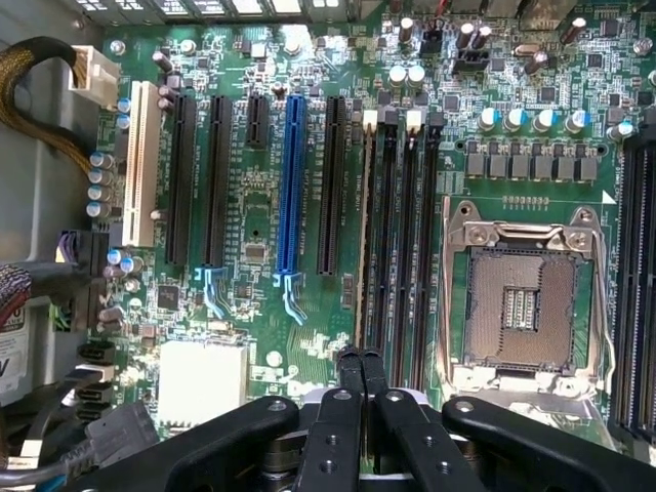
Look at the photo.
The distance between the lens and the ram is 0.202 metres.
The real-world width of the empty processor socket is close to 0.048 metres.
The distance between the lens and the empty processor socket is 0.195 metres.
